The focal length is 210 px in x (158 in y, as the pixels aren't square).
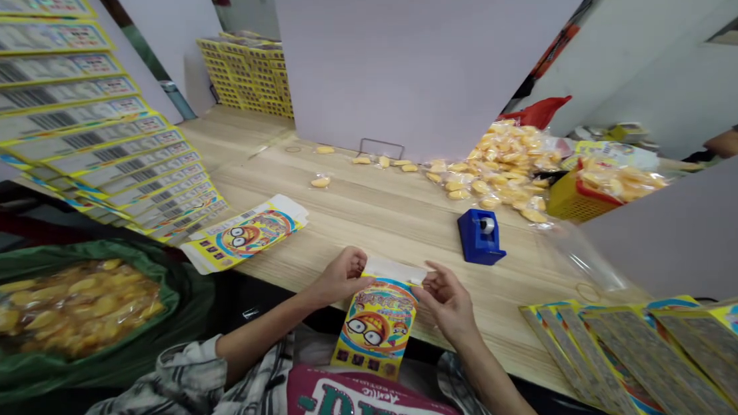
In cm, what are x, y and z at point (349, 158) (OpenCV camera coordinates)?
(-6.6, -21.7, 68.5)

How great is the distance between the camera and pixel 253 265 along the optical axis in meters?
0.408

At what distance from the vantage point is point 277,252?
1.433 feet

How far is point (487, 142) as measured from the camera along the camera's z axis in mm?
693

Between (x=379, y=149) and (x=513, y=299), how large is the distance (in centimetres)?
61.7

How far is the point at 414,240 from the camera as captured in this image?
0.486 metres

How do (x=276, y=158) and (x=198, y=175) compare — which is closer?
(x=198, y=175)

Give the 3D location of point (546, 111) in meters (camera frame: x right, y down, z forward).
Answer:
(0.871, -0.625, 1.021)

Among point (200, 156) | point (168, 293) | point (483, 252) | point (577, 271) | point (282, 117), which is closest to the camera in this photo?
point (200, 156)

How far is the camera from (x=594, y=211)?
21.47 inches

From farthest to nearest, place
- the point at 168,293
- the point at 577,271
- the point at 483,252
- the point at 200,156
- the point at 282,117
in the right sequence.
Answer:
the point at 282,117
the point at 168,293
the point at 577,271
the point at 483,252
the point at 200,156

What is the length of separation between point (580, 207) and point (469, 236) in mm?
346

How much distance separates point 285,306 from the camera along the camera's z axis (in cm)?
28.9

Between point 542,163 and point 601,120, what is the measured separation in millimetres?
1418

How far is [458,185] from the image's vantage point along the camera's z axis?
0.617 metres

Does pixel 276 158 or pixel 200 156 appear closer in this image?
pixel 200 156

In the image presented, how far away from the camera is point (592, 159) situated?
554mm

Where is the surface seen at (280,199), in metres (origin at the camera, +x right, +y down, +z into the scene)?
(-0.221, -0.028, 0.512)

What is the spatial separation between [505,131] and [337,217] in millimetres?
704

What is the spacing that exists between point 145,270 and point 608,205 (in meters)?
1.291

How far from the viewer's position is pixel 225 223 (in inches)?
17.76

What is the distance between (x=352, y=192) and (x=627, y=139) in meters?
2.235

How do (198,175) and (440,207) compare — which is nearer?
(198,175)
